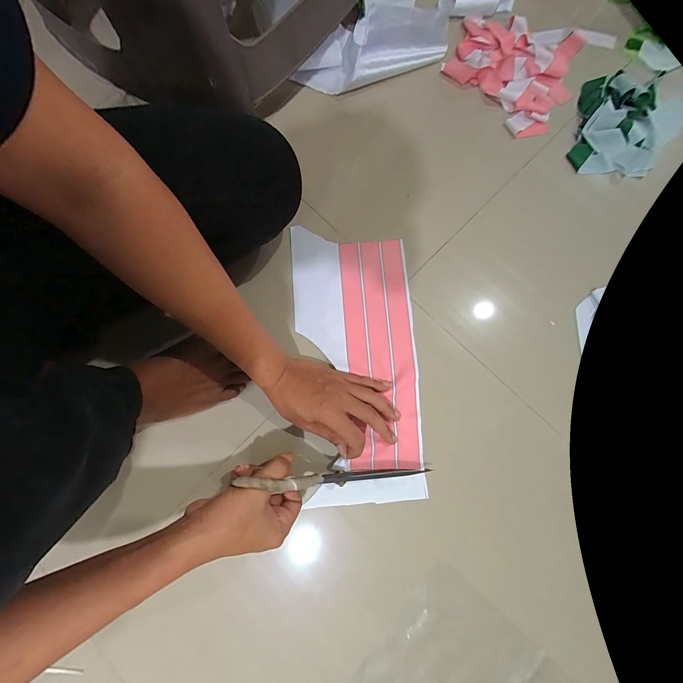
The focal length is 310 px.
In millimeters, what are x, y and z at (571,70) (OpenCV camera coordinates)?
(389, -459, 518)

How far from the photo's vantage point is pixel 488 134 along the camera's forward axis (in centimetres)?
51.1

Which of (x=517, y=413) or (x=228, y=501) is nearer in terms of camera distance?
(x=228, y=501)

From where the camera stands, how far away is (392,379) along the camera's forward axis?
0.436 m

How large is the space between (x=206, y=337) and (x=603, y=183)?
64.0 centimetres

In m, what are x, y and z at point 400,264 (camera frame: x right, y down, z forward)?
(0.090, -0.119, 0.471)

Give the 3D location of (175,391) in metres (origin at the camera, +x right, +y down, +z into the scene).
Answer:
(-0.210, 0.063, 0.387)

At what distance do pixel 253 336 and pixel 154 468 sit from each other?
248mm

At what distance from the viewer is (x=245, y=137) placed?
0.407 m

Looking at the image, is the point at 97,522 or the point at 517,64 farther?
the point at 517,64

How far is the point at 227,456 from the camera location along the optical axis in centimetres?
41.8

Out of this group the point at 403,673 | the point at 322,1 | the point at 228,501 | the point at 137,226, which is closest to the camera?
the point at 137,226

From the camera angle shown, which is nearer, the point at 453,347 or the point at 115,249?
the point at 115,249

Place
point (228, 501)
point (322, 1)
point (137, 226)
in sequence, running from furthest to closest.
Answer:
point (322, 1) > point (228, 501) > point (137, 226)

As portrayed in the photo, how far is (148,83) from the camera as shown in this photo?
42.2cm

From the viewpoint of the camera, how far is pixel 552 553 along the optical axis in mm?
389

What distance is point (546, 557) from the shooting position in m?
0.388

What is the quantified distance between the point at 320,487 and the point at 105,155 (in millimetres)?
401

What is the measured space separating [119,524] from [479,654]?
47.3 centimetres

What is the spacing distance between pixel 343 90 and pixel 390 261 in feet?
1.109

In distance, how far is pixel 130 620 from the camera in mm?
385

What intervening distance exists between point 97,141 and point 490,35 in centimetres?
67.0

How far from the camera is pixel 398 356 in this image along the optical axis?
44.2 cm
